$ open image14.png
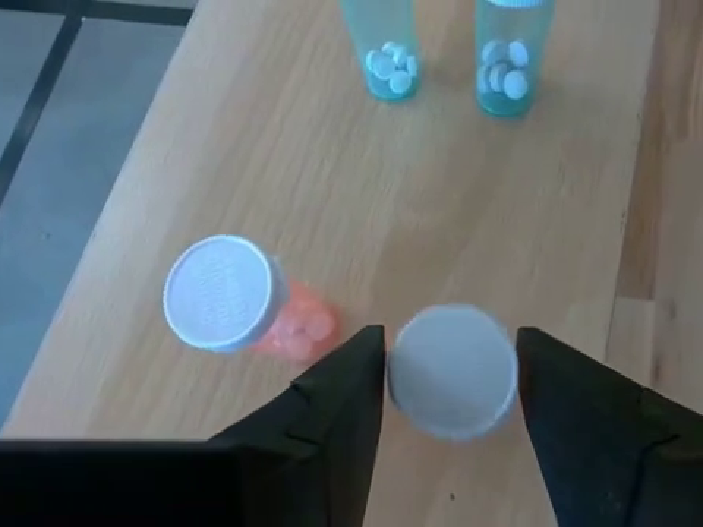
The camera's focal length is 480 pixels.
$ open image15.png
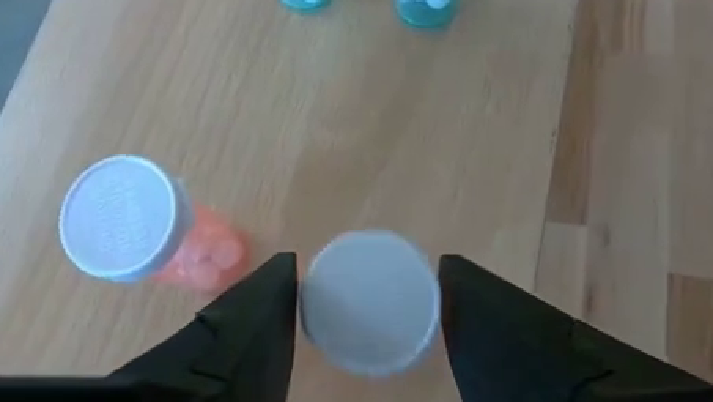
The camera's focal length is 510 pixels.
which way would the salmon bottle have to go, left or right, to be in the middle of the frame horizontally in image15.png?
Right.
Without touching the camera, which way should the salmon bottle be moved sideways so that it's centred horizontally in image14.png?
Right.
